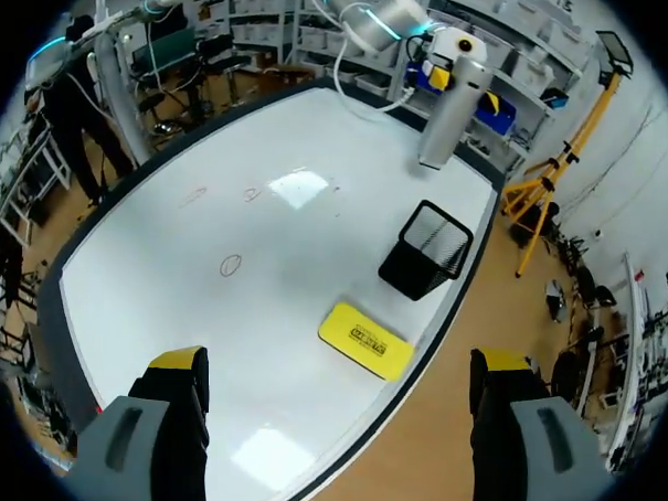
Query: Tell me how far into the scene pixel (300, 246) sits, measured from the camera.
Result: about 0.325 m
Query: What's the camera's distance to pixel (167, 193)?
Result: about 0.347 m
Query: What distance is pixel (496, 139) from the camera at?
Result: about 1.390 m
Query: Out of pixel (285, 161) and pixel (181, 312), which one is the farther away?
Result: pixel (285, 161)
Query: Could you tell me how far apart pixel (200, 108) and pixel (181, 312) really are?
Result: about 1.830 m
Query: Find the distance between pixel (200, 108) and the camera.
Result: about 1.355 m
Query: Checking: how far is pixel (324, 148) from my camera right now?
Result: about 0.436 m
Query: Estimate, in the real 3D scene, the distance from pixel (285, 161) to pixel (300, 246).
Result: about 0.185 m
